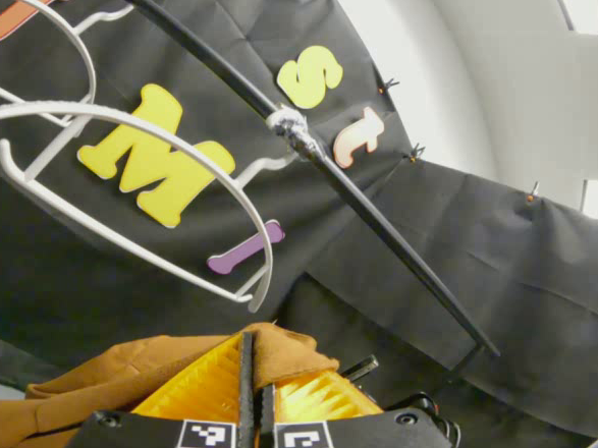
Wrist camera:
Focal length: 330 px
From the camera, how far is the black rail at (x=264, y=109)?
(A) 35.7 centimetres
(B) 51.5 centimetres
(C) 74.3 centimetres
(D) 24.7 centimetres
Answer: D
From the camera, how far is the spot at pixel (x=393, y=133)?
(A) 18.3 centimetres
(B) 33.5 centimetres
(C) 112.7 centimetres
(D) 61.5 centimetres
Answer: C
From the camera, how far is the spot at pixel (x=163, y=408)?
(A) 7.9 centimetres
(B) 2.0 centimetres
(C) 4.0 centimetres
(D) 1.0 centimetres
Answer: A
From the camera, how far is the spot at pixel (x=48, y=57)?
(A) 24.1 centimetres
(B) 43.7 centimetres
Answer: B
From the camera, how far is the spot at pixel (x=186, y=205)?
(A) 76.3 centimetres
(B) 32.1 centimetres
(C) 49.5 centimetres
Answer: A
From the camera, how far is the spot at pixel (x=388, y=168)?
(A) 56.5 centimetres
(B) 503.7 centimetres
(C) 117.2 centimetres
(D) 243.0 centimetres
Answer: C
